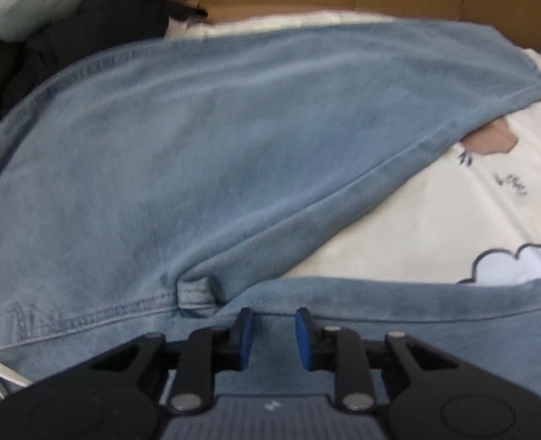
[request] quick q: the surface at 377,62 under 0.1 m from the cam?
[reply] no
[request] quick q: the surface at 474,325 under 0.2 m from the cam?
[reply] yes
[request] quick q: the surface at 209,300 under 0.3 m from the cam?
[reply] yes
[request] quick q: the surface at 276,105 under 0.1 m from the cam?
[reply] no
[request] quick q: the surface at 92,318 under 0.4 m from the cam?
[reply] yes
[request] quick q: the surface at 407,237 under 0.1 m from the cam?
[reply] no
